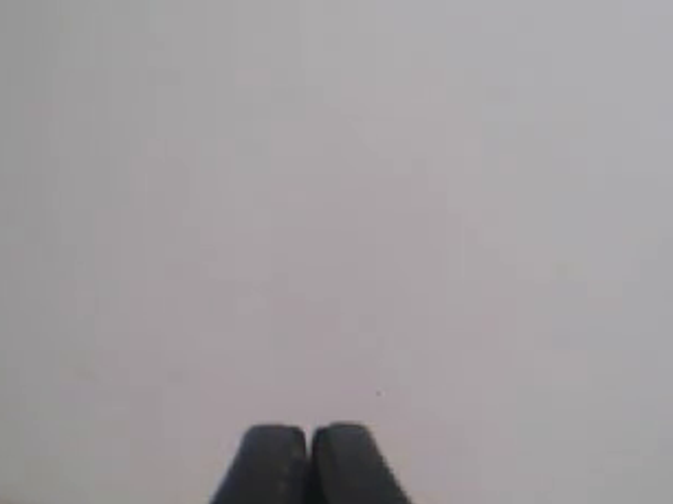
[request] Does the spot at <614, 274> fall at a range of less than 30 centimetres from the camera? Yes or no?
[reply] no
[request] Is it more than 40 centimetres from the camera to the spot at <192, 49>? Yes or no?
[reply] yes
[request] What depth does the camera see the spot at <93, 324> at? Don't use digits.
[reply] eighty-three centimetres
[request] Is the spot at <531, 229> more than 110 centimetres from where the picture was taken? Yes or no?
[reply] no
